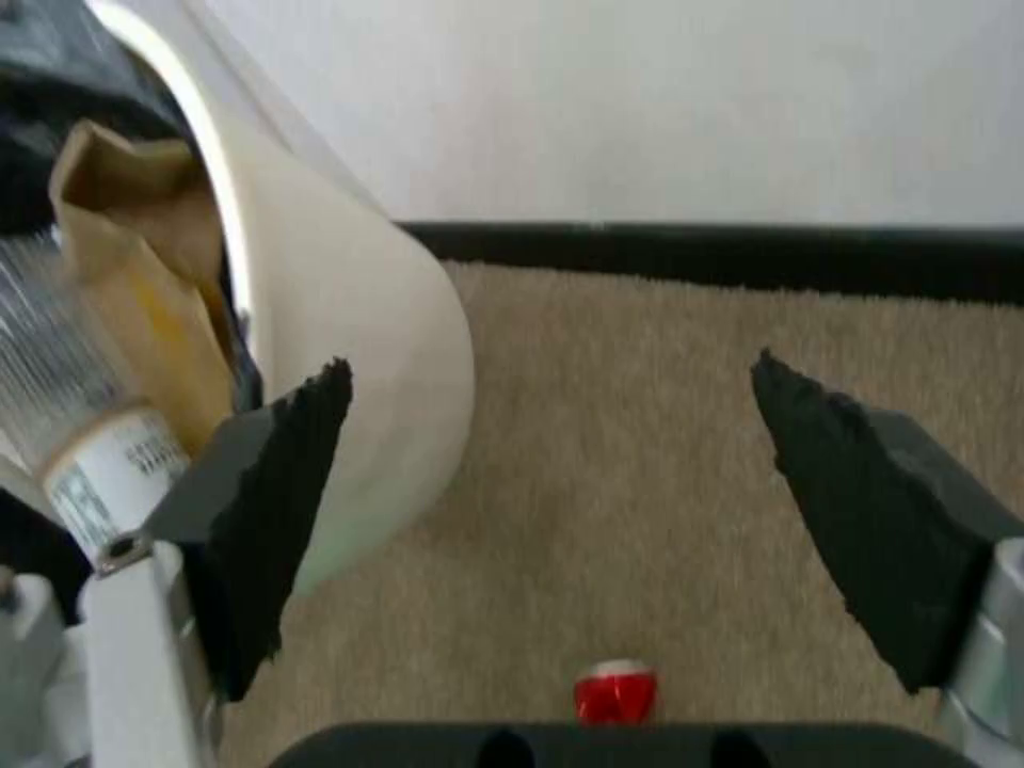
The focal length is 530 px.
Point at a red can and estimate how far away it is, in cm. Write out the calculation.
Location: (617, 691)
Opposite edges: (574, 692), (656, 692)
Size in the image = 656 − 574 = 82 px
Actual size ≈ 5.4 cm
Distance from the camera = focal length × actual size ÷ size in the image = 530 × 5.4 ÷ 82 = 34.9 cm
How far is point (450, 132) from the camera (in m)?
0.542
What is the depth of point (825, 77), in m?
0.320
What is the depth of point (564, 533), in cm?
45.2
